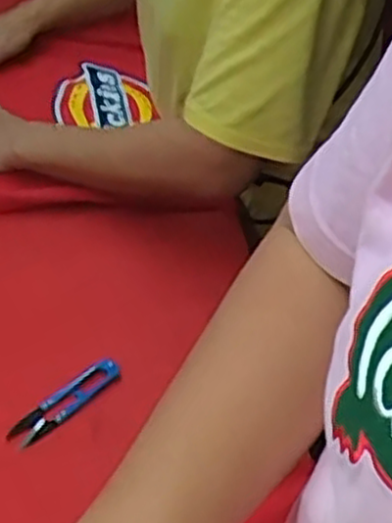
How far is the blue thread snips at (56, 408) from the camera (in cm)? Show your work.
Opposite edges: (7, 441), (116, 362)
Actual span ≈ 10.7 cm
Span in pixels = √((116 − 7)² + (441 − 362)²) = 135 px
Focal length ≈ 760 px
Depth = focal length × actual span / span in pixels = 760 × 10.7 / 135 = 60.2 cm
